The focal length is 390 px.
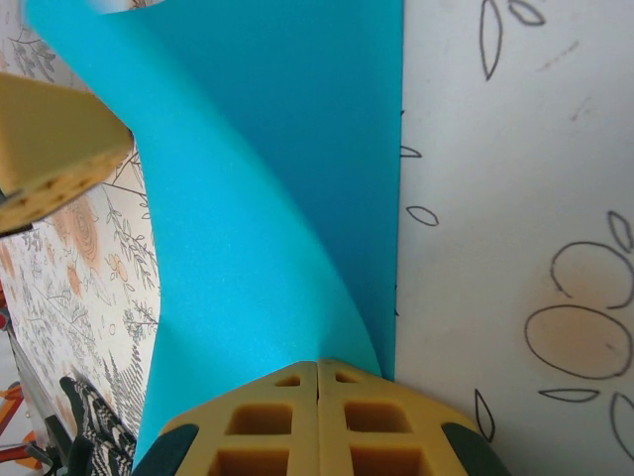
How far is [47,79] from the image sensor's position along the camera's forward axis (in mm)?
170

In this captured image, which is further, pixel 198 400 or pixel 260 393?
pixel 198 400

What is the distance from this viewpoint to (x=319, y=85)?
6.8 centimetres

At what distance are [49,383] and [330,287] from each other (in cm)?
44.5

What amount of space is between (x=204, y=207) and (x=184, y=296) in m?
0.038

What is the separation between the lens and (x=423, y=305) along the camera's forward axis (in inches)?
2.70

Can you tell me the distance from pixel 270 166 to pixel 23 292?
1.294 ft

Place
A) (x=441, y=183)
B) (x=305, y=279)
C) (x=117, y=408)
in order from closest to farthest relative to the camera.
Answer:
1. (x=441, y=183)
2. (x=305, y=279)
3. (x=117, y=408)

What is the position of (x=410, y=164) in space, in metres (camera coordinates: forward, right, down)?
(0.063, 0.015, -0.012)

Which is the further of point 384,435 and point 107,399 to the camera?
point 107,399

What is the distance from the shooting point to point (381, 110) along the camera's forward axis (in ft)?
0.208

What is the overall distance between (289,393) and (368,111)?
0.053 m

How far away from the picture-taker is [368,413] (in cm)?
7.3

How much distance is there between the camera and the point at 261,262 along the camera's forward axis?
0.095m

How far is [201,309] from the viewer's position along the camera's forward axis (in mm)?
122

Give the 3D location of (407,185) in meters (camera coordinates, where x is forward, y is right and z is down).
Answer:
(0.065, 0.015, -0.009)

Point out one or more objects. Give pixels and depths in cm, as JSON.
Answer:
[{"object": "sheet", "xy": [267, 198], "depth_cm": 8.5}]

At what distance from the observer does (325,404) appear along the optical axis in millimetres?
70
